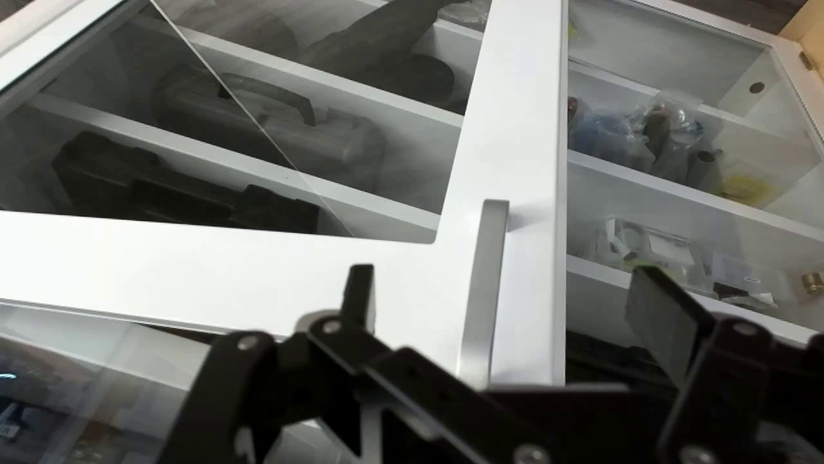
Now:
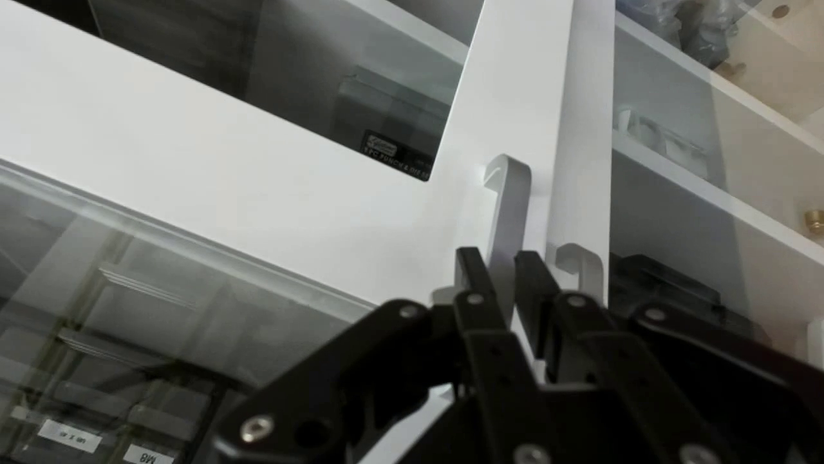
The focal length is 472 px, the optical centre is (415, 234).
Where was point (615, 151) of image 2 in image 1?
[586, 275]
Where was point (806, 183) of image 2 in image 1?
[788, 255]
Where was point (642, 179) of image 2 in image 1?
[615, 291]
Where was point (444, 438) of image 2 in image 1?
on the gripper
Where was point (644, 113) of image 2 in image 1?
[627, 218]
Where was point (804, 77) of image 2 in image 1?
[778, 154]
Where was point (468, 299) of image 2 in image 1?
on the gripper
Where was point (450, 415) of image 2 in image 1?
on the gripper
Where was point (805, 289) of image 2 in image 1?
hidden
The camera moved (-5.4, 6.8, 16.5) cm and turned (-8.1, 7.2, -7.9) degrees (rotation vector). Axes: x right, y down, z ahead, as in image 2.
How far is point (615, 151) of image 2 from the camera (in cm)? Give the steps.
Same point in image 1: (586, 275)
Lens distortion: small
Corrected for the turn = (586, 275) rotated by (8.1, -7.2, 7.9) degrees = (519, 226)
Parallax in x = 519 - 615 = -96 px
Pixels from centre = 519 - 415 = 104 px
Depth = (focal length · move right - pixels from centre · move ahead) / parallax = (472 · (-5.4) - 104 · 16.5) / (-96) = (-2548.8 - 1716) / (-96) = -4264.8 / (-96) = 44.4 cm
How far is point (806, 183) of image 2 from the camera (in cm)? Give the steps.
Same point in image 1: (788, 255)
Lens distortion: small
Corrected for the turn = (788, 255) rotated by (8.1, -7.2, 7.9) degrees = (698, 232)
Parallax in x = 698 - 806 = -108 px
Pixels from centre = 698 - 415 = 283 px
Depth = (focal length · move right - pixels from centre · move ahead) / parallax = (472 · (-5.4) - 283 · 16.5) / (-108) = (-2548.8 - 4669.5) / (-108) = -7218.3 / (-108) = 66.8 cm
